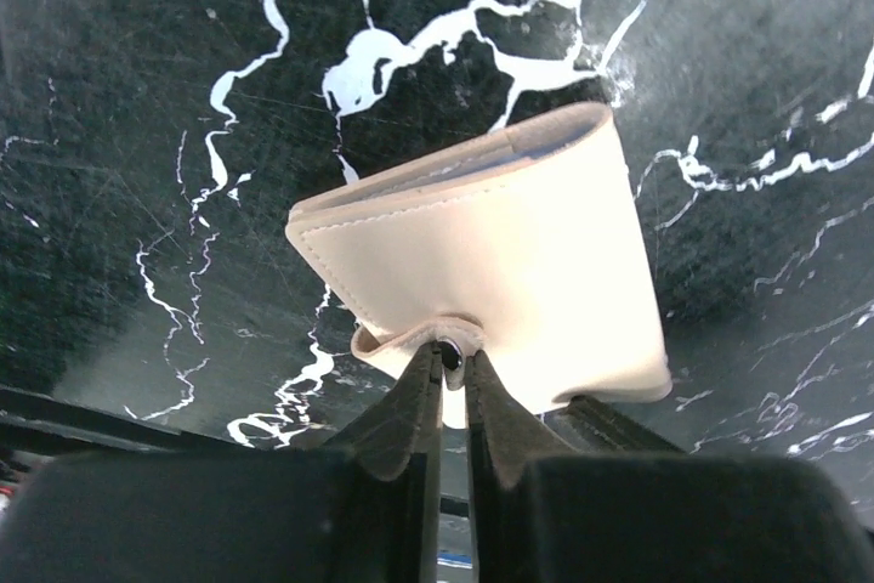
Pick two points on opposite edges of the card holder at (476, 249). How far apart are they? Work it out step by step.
Real span ~ 7.3 cm
Edges: (358, 319), (644, 244)
Apparent span = sqrt((644 - 358)**2 + (319 - 244)**2) = 296 px
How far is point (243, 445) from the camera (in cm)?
23.1
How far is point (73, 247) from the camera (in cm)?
14.1
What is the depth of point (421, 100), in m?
0.107
